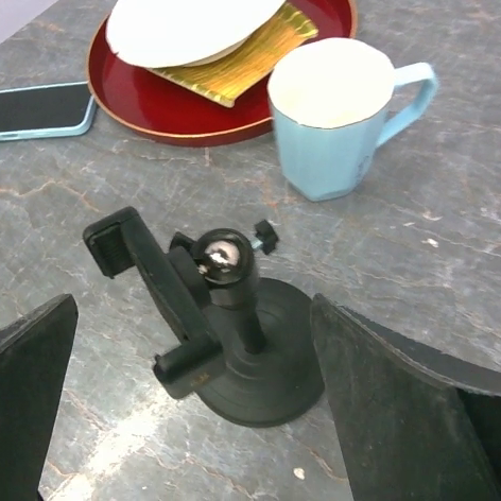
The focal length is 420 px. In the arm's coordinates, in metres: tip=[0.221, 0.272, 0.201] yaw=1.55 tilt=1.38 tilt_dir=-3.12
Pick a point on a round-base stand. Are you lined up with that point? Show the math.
Round-base stand: at (259, 358)
Where the gripper would land if lowered straight down: (193, 305)
Offset right in the image ~ 0.013 m
Offset up in the image ~ 0.022 m, ignoring height (the point only appears below the landing spot because of the viewpoint)
Image right, in the arm's axes = (cos(yaw), sin(yaw)) = (cos(1.55), sin(1.55)) = (0.021, 1.000)
Image up, in the arm's axes = (-sin(yaw), cos(yaw)) = (-1.000, 0.021)
Move = offset right * image right + offset up * image up = 0.013 * (0.021, 1.000) + 0.022 * (-1.000, 0.021) = (-0.022, 0.013) m
New position = tip + move = (0.221, 0.272) + (-0.022, 0.013) = (0.199, 0.285) m
Distance to move = sqrt((-0.022)**2 + 0.013**2) = 0.026 m
Lined up (within 0.02 m)? 0.026 >= 0.02, so no
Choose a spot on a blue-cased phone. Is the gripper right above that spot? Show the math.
Blue-cased phone: at (34, 110)
Where the gripper would land if lowered straight down: (193, 305)
Offset right in the image ~ -0.227 m
Offset up in the image ~ 0.324 m
Image right, in the arm's axes = (cos(yaw), sin(yaw)) = (cos(1.55), sin(1.55)) = (0.021, 1.000)
Image up, in the arm's axes = (-sin(yaw), cos(yaw)) = (-1.000, 0.021)
Move = offset right * image right + offset up * image up = -0.227 * (0.021, 1.000) + 0.324 * (-1.000, 0.021) = (-0.329, -0.220) m
New position = tip + move = (0.221, 0.272) + (-0.329, -0.220) = (-0.108, 0.052) m
Distance to move = sqrt((-0.329)**2 + (-0.220)**2) = 0.396 m
Lined up (within 0.02 m)? 0.396 >= 0.02, so no
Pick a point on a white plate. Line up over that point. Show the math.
White plate: at (179, 18)
Where the gripper would land if lowered straight down: (193, 305)
Offset right in the image ~ -0.043 m
Offset up in the image ~ 0.392 m
Image right, in the arm's axes = (cos(yaw), sin(yaw)) = (cos(1.55), sin(1.55)) = (0.021, 1.000)
Image up, in the arm's axes = (-sin(yaw), cos(yaw)) = (-1.000, 0.021)
Move = offset right * image right + offset up * image up = -0.043 * (0.021, 1.000) + 0.392 * (-1.000, 0.021) = (-0.393, -0.035) m
New position = tip + move = (0.221, 0.272) + (-0.393, -0.035) = (-0.172, 0.237) m
Distance to move = sqrt((-0.393)**2 + (-0.035)**2) = 0.395 m
Lined up before the move (within 0.02 m)? 0.395 >= 0.02, so no
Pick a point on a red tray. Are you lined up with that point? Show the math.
Red tray: at (179, 114)
Where the gripper would land if lowered straight down: (193, 305)
Offset right in the image ~ -0.052 m
Offset up in the image ~ 0.286 m
Image right, in the arm's axes = (cos(yaw), sin(yaw)) = (cos(1.55), sin(1.55)) = (0.021, 1.000)
Image up, in the arm's axes = (-sin(yaw), cos(yaw)) = (-1.000, 0.021)
Move = offset right * image right + offset up * image up = -0.052 * (0.021, 1.000) + 0.286 * (-1.000, 0.021) = (-0.287, -0.046) m
New position = tip + move = (0.221, 0.272) + (-0.287, -0.046) = (-0.066, 0.226) m
Distance to move = sqrt((-0.287)**2 + (-0.046)**2) = 0.291 m
Lined up (within 0.02 m)? 0.291 >= 0.02, so no
